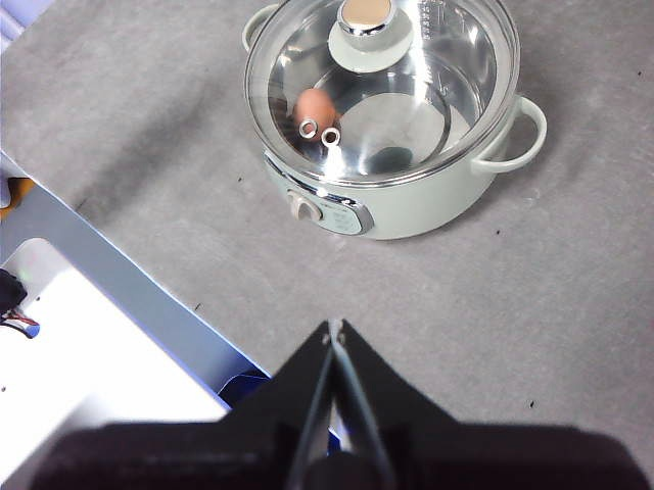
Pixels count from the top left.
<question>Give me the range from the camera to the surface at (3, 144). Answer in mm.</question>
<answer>647 mm, roughly.</answer>
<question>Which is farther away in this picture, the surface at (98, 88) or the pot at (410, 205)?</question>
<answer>The surface at (98, 88) is the farther one.</answer>
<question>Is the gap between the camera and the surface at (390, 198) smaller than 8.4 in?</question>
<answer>No.</answer>
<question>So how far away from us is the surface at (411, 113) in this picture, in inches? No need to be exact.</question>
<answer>20 in from the camera.</answer>
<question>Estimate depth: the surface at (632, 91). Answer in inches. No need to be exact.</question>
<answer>Close to 20 in.</answer>
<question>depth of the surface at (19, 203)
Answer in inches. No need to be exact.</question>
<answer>Maybe 63 in.</answer>
